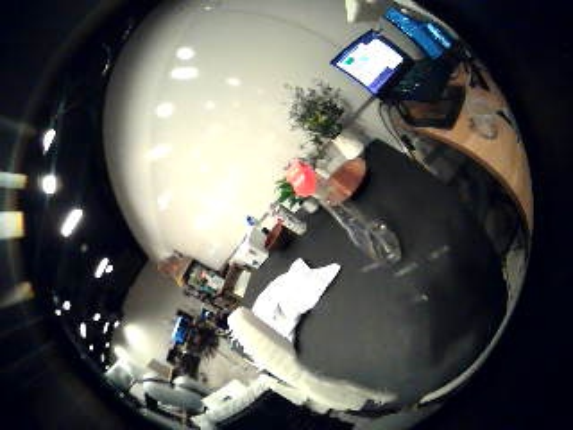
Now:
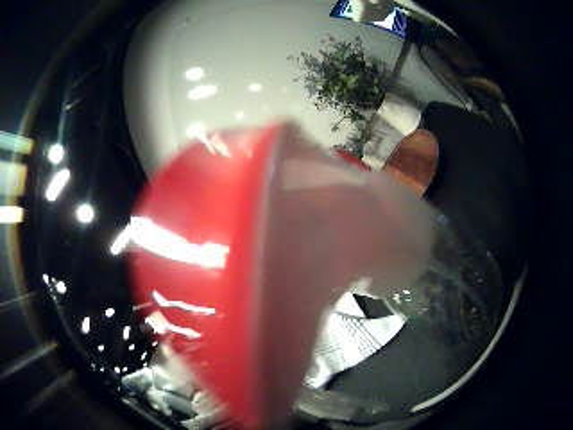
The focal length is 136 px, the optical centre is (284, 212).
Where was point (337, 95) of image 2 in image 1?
[309, 124]
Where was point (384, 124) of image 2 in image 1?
[335, 150]
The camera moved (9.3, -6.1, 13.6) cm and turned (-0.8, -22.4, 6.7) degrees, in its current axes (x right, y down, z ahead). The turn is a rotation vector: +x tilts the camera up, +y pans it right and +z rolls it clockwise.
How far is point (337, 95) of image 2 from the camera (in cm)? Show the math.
Match in image 1: (309, 124)
Lens distortion: too large to triangulate
Depth by eye ≈ 28.0 cm
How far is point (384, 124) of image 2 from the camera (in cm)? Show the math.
Match in image 1: (335, 150)
Lens distortion: too large to triangulate
Depth by eye ≈ 38.1 cm
